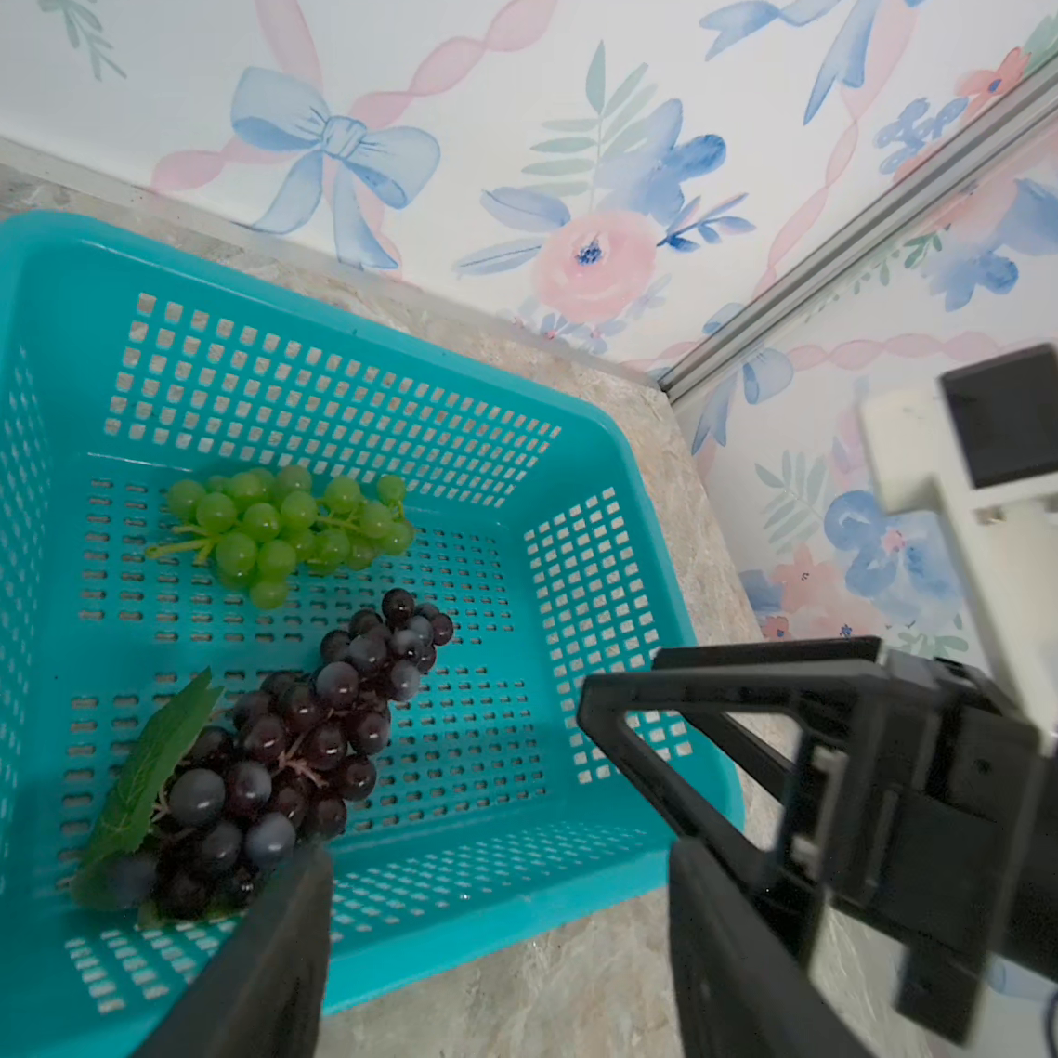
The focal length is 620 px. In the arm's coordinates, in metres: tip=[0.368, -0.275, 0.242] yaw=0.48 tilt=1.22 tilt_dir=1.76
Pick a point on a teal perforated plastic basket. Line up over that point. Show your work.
Teal perforated plastic basket: at (129, 367)
Where the gripper would land: (185, 947)
Gap right in the picture ≈ -0.085 m
Gap up in the picture ≈ 0.201 m
Picture right, in the arm's axes = (cos(yaw), sin(yaw)) = (cos(0.48), sin(0.48)) = (0.887, 0.462)
Picture up, in the arm's axes = (-sin(yaw), cos(yaw)) = (-0.462, 0.887)
Move = gap right * picture right + gap up * picture up = -0.085 * (0.887, 0.462) + 0.201 * (-0.462, 0.887) = (-0.168, 0.139) m
Target = tip + move = (0.368, -0.275) + (-0.168, 0.139) = (0.200, -0.136) m
Distance to move = sqrt((-0.168)^2 + 0.139^2) = 0.218 m
Lined up to begin with (within 0.02 m)? 0.218 >= 0.02, so no
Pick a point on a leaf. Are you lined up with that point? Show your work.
Leaf: at (136, 796)
Where the gripper would land: (185, 947)
Gap right in the picture ≈ -0.026 m
Gap up in the picture ≈ 0.043 m
Picture right, in the arm's axes = (cos(yaw), sin(yaw)) = (cos(0.48), sin(0.48)) = (0.887, 0.462)
Picture up, in the arm's axes = (-sin(yaw), cos(yaw)) = (-0.462, 0.887)
Move = gap right * picture right + gap up * picture up = -0.026 * (0.887, 0.462) + 0.043 * (-0.462, 0.887) = (-0.043, 0.026) m
Target = tip + move = (0.368, -0.275) + (-0.043, 0.026) = (0.325, -0.249) m
Distance to move = sqrt((-0.043)^2 + 0.026^2) = 0.050 m
Lined up (within 0.02 m)? 0.050 >= 0.02, so no
